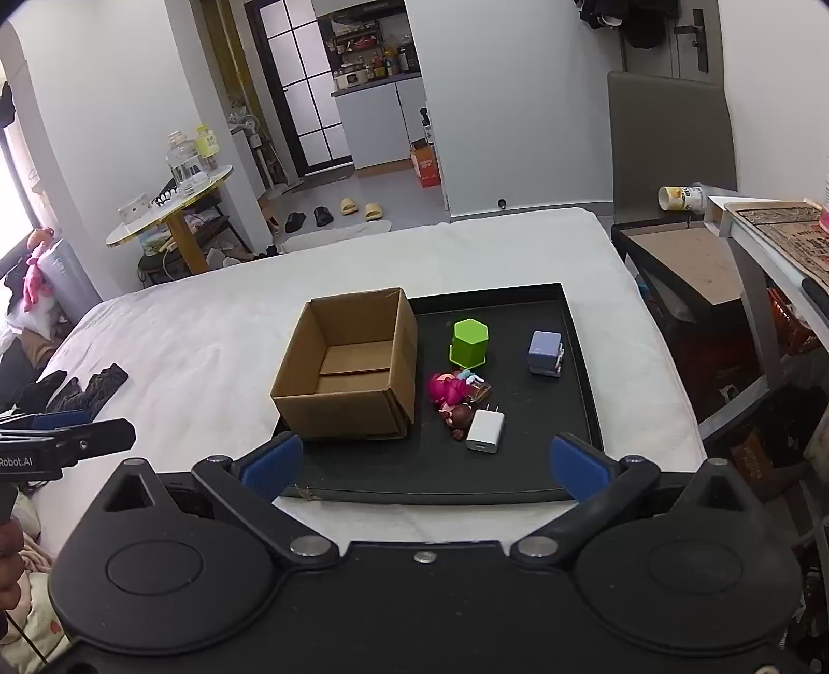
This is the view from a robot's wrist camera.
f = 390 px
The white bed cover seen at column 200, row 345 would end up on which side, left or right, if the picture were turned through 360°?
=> left
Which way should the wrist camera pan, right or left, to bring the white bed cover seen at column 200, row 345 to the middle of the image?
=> left
